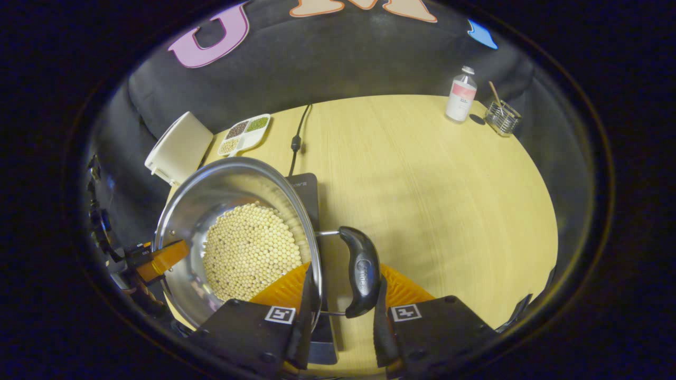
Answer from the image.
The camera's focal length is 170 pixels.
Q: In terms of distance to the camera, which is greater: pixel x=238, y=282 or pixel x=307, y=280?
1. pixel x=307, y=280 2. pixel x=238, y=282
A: 2
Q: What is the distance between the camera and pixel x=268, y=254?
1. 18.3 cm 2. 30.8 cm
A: 1
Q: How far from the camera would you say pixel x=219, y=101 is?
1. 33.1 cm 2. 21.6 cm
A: 1
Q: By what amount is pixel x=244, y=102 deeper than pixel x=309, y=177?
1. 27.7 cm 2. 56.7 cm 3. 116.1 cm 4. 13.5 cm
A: 4
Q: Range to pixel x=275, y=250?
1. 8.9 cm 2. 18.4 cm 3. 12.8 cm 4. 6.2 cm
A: 2
